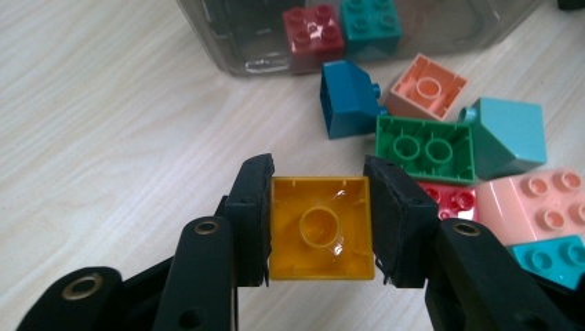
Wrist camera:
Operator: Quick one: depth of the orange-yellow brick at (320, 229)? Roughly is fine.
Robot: 9cm.
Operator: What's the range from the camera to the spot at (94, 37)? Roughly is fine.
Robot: 22cm.
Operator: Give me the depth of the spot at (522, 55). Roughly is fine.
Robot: 20cm.
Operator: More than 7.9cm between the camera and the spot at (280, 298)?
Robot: Yes.
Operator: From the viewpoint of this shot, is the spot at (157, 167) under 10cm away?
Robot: No.
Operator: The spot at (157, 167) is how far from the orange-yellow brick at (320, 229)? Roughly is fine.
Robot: 12cm.
